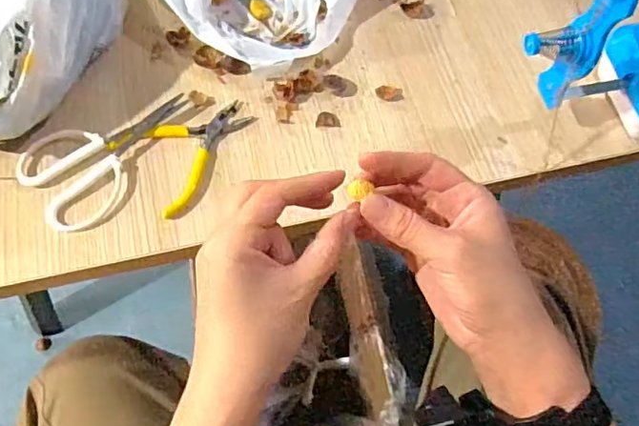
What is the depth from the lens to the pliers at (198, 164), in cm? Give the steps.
Edge pixels: (109, 142), (248, 120)
Physical span parallel to the image plane ≈ 11.8 cm
Apparent span = √((248 - 109)² + (142 - 120)²) = 141 px
Focal length ≈ 560 px
Depth = focal length × physical span / apparent span = 560 × 11.8 / 141 = 46.9 cm
